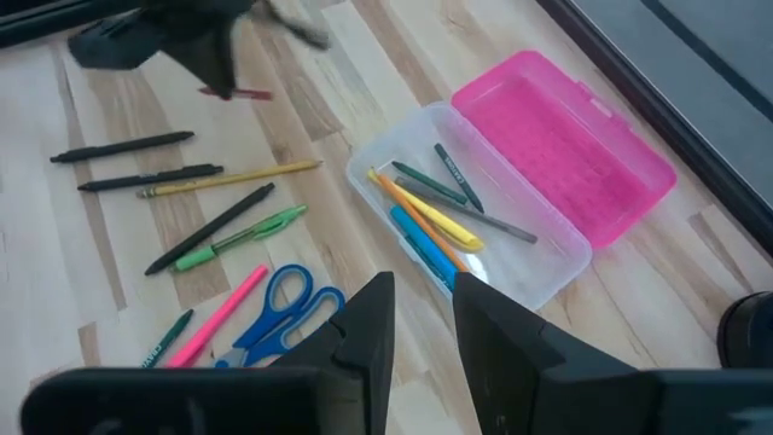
### For alignment with the blue-handled scissors, how much vertical motion in the tool frame does the gripper need? Answer in a sentence.
In the gripper's own frame, the blue-handled scissors's up/down displacement from the approach line is 16.4 cm down.

### Please estimate the fingertips' distance from the dark green pen at [181, 324]. Answer in a sentence.
The distance from the fingertips to the dark green pen at [181, 324] is 31.7 cm.

### Robot, how far forward along the gripper's axis is the blue-handled scissors from your fingertips? Answer in a sentence.
The forward offset of the blue-handled scissors from the gripper's fingertips along the approach axis is 18.5 cm.

### Looking at the image, how far left or right of the fingertips is the yellow pencil at [167, 189]? Answer in a sentence.
In the left-right direction, the yellow pencil at [167, 189] is displaced from the claw by 23.6 cm left.

